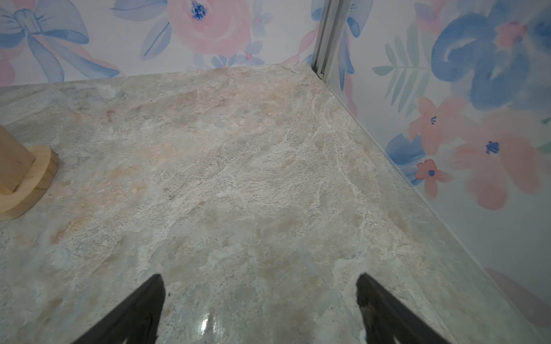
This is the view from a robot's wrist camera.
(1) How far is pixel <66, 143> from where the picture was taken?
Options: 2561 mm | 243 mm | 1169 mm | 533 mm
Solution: 243 mm
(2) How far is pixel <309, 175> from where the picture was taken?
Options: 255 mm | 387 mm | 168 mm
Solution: 255 mm
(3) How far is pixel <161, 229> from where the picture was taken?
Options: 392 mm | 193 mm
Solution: 193 mm
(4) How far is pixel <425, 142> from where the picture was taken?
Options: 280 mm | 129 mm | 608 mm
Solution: 280 mm
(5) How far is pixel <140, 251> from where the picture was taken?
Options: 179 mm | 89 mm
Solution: 179 mm
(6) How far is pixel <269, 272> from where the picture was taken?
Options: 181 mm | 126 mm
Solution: 181 mm
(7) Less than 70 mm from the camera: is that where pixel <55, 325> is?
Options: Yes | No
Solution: No
